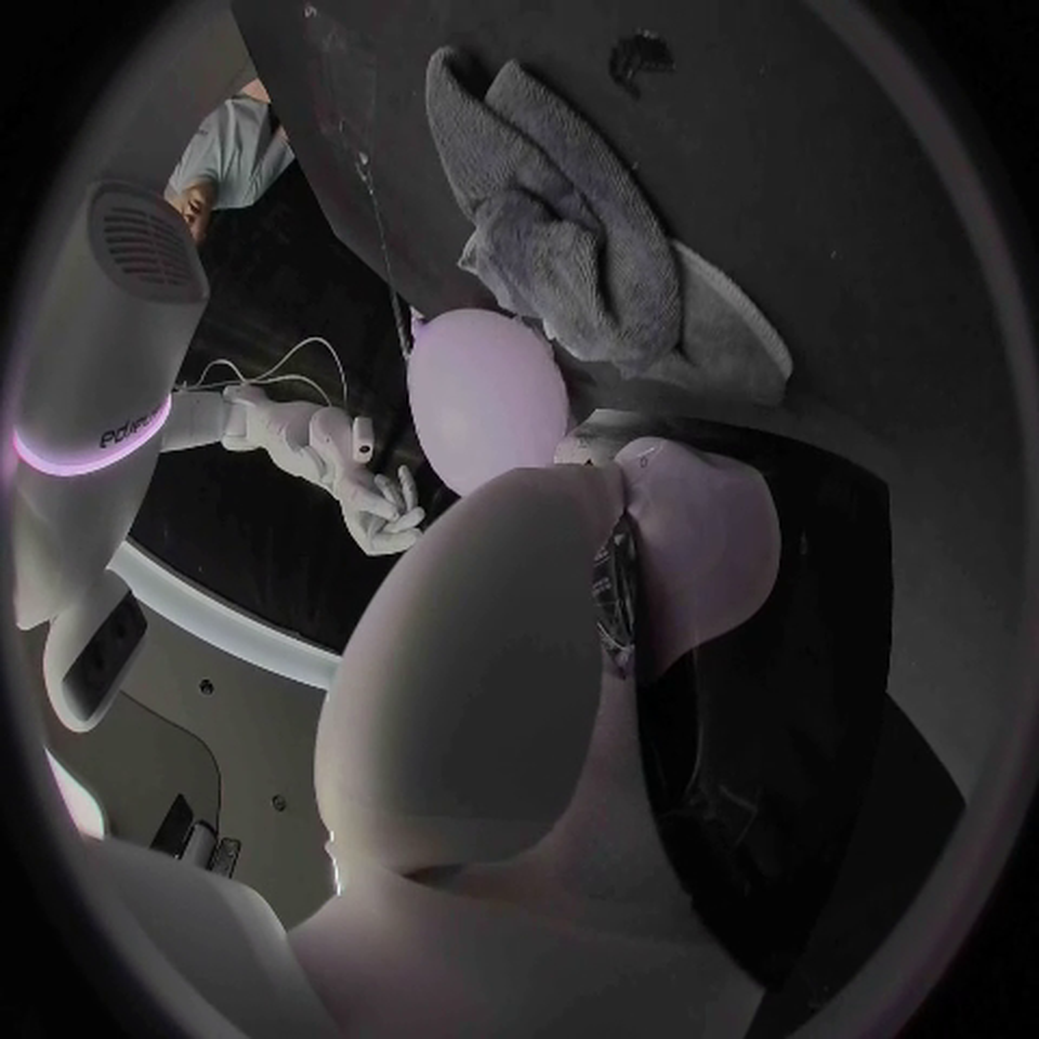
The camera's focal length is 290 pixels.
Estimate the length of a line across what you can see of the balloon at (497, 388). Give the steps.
Physical size ≈ 14.1 cm
Endpoints: (414, 418), (557, 368)
Size in the image = √((557 − 414)² + (418 − 368)²) = 151 px
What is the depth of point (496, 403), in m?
0.24
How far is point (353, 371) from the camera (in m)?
1.05
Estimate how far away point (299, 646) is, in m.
1.32
